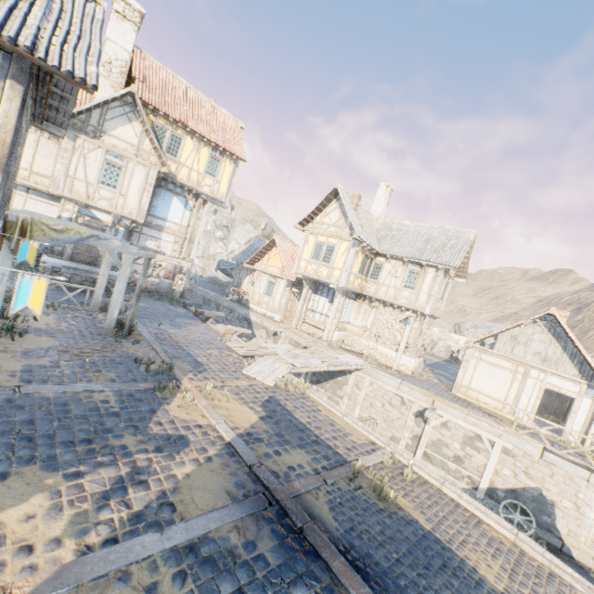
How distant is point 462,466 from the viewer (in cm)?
1366

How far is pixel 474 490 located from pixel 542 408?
10157 millimetres

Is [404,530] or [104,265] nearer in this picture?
[404,530]

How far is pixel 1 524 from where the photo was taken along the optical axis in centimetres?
335

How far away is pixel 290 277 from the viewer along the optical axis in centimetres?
2231

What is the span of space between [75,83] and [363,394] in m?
16.6

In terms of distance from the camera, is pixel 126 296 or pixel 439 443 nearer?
pixel 439 443

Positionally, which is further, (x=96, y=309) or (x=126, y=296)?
(x=126, y=296)

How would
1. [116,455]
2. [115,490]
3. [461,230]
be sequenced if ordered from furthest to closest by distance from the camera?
[461,230] → [116,455] → [115,490]

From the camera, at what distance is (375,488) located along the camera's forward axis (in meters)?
6.05

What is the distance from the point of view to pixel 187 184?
17812mm

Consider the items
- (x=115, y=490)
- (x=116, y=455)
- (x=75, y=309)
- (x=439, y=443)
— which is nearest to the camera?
(x=115, y=490)

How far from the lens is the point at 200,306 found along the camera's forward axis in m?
26.2

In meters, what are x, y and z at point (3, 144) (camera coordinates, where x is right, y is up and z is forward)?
(-5.22, 2.71, 5.27)

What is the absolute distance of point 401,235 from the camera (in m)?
20.9

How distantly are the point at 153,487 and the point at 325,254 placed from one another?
16.5 meters

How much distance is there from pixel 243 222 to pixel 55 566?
55.8 m

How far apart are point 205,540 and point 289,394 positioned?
5.74 meters

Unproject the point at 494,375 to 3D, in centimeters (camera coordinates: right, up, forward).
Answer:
(1085, -432, 1634)

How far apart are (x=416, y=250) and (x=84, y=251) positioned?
19.2 m

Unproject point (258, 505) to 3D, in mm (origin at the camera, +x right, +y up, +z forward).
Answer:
(-617, -3335, 4754)

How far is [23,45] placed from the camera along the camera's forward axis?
4.77 metres

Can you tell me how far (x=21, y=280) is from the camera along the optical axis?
11.4 ft
